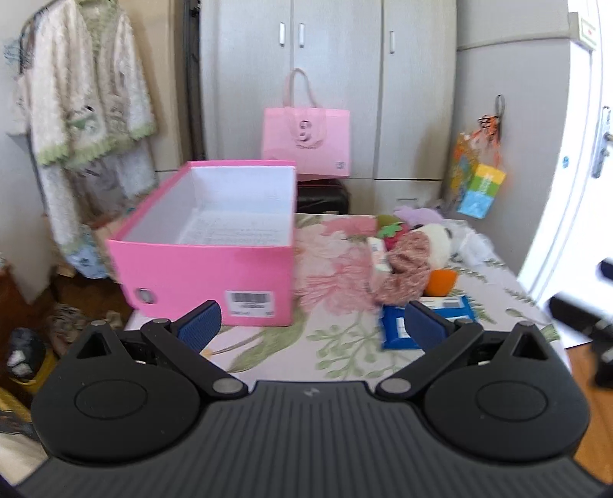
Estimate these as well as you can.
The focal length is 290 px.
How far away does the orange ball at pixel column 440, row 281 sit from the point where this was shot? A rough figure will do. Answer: 33 cm
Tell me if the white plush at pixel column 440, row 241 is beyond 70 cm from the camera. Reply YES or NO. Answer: NO
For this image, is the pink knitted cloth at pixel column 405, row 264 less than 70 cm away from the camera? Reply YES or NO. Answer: YES
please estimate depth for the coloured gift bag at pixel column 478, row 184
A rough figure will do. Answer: 79 cm
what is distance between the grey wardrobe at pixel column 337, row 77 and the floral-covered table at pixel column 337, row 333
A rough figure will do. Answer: 98 cm
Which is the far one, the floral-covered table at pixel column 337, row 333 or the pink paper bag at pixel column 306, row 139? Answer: the pink paper bag
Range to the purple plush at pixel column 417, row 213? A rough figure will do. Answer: 51 cm
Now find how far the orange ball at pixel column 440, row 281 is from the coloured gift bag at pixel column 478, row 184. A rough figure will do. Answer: 63 cm
